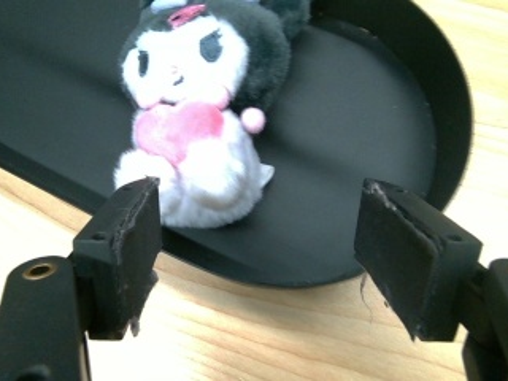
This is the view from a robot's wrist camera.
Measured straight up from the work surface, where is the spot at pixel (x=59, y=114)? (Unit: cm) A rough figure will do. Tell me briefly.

It's 0 cm up.

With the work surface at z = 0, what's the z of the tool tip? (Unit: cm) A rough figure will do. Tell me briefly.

The drop is 5 cm.

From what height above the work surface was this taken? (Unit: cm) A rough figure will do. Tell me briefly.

The camera is at 16 cm.

